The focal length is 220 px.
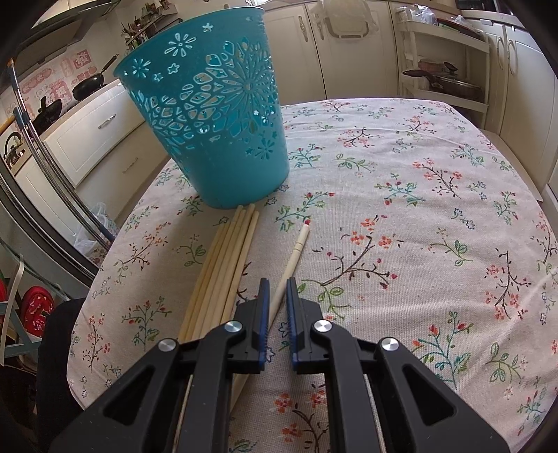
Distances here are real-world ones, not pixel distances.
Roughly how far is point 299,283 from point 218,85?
0.443ft

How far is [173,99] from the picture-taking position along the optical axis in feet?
0.338

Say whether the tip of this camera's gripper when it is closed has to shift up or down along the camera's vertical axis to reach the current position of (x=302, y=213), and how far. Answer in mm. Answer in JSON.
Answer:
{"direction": "up", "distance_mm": 54}

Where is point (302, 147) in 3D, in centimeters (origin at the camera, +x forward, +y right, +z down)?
(23.3, 2.7, -10.2)

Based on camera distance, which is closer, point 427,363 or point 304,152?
point 427,363

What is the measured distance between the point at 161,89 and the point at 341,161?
171 millimetres

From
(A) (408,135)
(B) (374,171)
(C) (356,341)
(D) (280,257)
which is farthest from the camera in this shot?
(A) (408,135)

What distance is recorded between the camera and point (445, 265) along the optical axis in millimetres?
108

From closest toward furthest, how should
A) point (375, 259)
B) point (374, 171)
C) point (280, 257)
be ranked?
point (375, 259) < point (280, 257) < point (374, 171)

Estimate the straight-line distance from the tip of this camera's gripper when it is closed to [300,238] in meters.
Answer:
0.044

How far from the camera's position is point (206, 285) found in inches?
5.63

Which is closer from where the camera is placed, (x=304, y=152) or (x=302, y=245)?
(x=302, y=245)

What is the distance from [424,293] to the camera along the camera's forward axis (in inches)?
4.05

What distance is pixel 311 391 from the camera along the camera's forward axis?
0.289ft

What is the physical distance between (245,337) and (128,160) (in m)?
1.396

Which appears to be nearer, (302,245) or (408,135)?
(302,245)

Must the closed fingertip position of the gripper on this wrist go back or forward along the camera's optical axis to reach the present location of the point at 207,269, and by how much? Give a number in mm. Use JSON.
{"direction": "forward", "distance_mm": 24}

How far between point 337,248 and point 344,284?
0.027 m

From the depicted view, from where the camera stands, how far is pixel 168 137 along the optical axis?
13.1 centimetres

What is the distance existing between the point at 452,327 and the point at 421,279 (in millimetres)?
37

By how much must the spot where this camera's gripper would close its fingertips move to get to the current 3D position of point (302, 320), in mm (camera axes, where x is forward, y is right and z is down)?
(-44, 9, -1)

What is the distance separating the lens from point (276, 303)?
125mm

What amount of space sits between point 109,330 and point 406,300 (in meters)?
0.236

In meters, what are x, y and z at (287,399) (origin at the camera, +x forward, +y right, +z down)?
(0.088, 0.004, 0.086)

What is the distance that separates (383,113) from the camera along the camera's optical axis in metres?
0.251

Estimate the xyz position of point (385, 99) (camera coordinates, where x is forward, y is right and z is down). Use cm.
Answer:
(27.9, 18.2, -23.2)

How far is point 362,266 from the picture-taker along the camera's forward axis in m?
0.128
